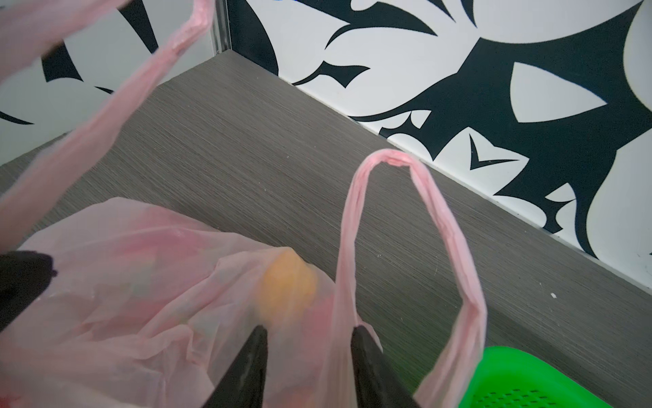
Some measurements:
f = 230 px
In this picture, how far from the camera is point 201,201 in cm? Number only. 31.8
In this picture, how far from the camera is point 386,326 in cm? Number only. 27.1
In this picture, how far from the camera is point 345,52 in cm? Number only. 41.5
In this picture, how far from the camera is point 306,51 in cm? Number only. 44.8
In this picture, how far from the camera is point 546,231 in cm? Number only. 42.7
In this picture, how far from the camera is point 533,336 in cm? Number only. 29.2
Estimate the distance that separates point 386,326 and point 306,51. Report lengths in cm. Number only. 46.4
